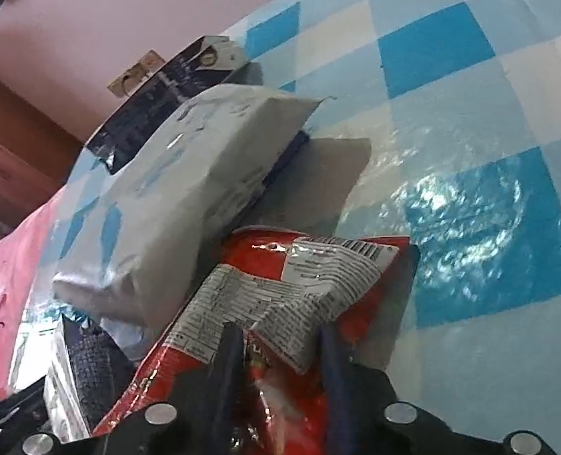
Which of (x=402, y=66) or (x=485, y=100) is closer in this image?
(x=485, y=100)

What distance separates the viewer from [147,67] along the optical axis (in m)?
1.60

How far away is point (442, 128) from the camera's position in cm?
16.9

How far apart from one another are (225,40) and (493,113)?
0.19 meters

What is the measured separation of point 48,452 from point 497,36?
0.777 feet

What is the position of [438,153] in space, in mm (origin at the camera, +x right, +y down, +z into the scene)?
(67, -32, 165)

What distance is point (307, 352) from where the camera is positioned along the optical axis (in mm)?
120

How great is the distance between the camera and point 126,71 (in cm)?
162.7

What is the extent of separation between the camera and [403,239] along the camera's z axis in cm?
15.1

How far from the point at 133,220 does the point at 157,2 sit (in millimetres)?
1476

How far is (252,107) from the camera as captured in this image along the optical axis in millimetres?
180

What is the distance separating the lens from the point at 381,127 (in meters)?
0.19

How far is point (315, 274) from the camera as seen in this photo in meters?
0.14

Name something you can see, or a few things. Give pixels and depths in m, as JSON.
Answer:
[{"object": "grey pouch", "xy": [185, 192], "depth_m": 0.165}, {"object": "crumpled red snack bag", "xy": [285, 286], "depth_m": 0.145}]

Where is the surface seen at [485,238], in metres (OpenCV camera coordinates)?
(0.074, 0.004, 0.135)

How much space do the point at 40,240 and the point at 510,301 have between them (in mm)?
921

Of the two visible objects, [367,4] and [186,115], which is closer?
[186,115]

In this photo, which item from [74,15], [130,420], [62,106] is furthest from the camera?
[62,106]
